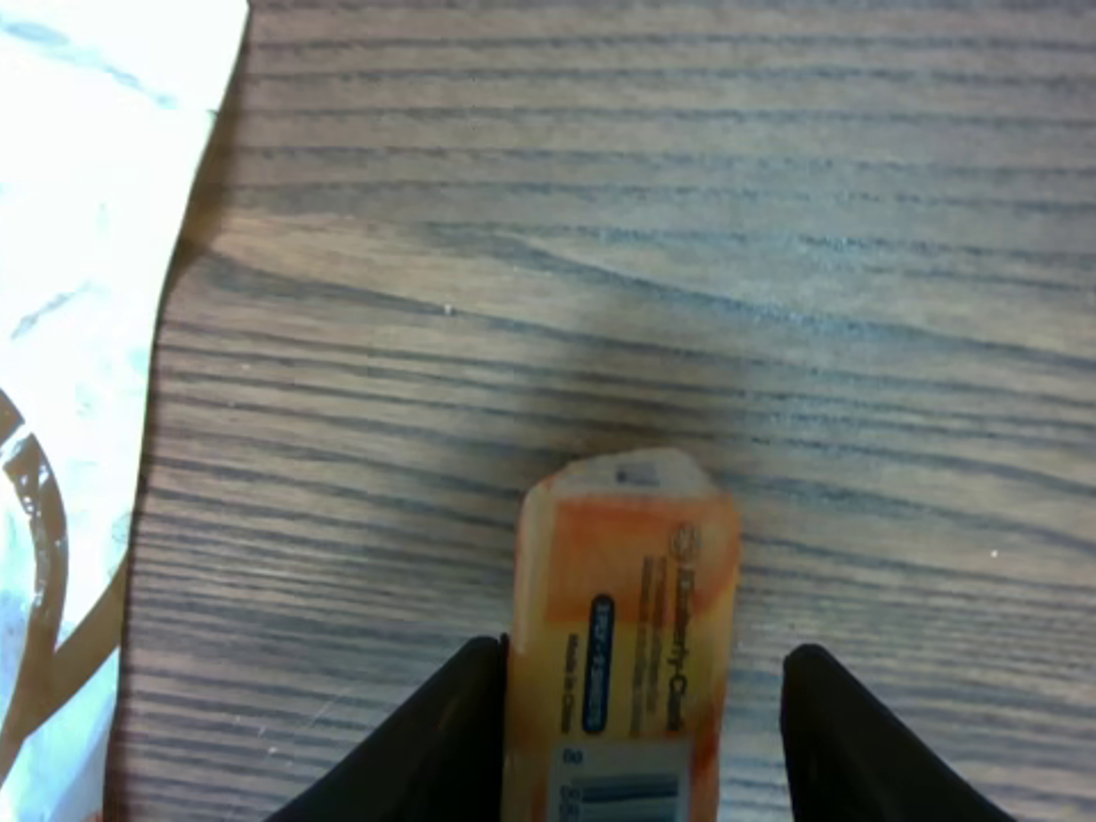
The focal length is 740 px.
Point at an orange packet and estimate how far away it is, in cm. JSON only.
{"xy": [631, 524], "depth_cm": 7.8}
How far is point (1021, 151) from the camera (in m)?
0.133
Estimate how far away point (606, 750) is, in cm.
7.7
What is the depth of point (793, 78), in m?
0.134
